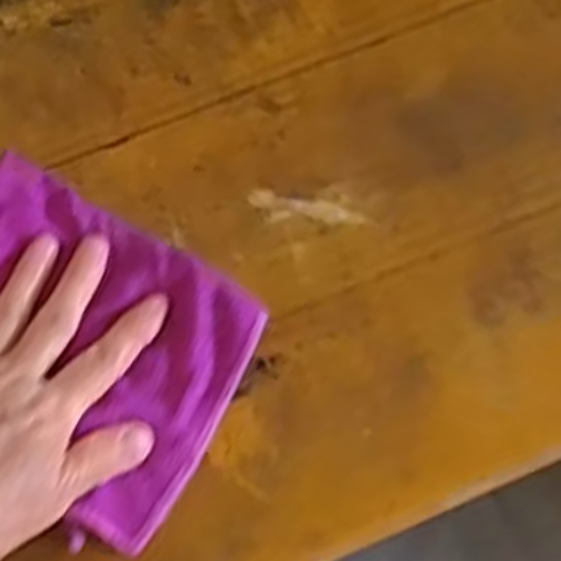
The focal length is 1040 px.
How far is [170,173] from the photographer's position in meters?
0.519

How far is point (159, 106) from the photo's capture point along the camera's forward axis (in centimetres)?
53.2

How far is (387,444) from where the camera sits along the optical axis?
18.54 inches

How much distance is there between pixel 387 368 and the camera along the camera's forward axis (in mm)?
485

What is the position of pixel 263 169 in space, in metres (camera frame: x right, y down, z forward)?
(-0.009, -0.055, 0.521)

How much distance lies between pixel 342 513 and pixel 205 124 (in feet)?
0.672

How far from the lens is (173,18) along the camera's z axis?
1.807ft

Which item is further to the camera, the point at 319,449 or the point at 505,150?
the point at 505,150

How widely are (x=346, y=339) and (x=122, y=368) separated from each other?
0.105 meters

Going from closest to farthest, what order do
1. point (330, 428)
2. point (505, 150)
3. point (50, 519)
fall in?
point (50, 519) < point (330, 428) < point (505, 150)

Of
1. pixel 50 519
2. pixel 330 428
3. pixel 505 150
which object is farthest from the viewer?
pixel 505 150

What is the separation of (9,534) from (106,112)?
0.224m

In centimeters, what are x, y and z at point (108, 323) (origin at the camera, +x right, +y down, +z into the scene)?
(-8.0, 2.0, 47.7)

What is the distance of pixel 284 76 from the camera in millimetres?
539

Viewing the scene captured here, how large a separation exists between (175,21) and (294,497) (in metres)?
0.257

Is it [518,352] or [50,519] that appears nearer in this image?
[50,519]

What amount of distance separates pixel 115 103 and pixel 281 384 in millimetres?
170

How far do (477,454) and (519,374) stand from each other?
0.139ft

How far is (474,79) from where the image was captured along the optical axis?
54.1 centimetres

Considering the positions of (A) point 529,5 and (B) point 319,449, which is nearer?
(B) point 319,449

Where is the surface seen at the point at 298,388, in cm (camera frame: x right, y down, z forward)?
(0.8, 5.0, 48.0)

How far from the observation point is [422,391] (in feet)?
1.575

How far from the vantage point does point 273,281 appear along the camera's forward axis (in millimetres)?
500
